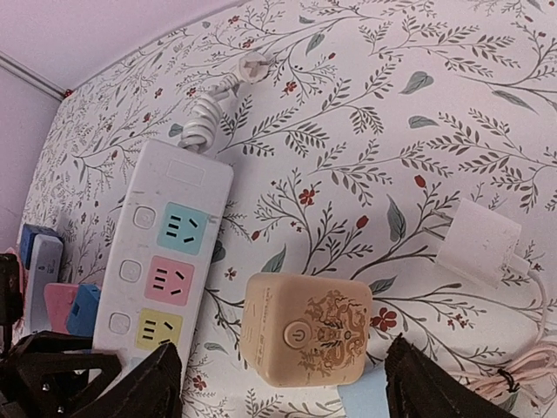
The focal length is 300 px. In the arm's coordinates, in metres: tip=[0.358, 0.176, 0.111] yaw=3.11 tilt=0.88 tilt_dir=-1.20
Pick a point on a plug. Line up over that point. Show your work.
Plug: at (480, 241)
Where the gripper would land: (322, 345)
Error right in the picture: about 0.087 m
Error up in the picture: about 0.045 m
Picture right, in the arm's axes = (cos(yaw), sin(yaw)) = (cos(3.11), sin(3.11)) = (-1.000, 0.032)
Picture up, in the arm's axes = (-sin(yaw), cos(yaw)) = (-0.032, -1.000)
Move = error right * picture right + error up * picture up = 0.087 * (-1.000, 0.032) + 0.045 * (-0.032, -1.000) = (-0.088, -0.042) m
Goal = tip + move = (0.358, 0.176) + (-0.088, -0.042) = (0.270, 0.134) m
Length of the move = sqrt((-0.088)^2 + (-0.042)^2) = 0.098 m
Lined up before moving (within 0.02 m)? 0.098 >= 0.02, so no
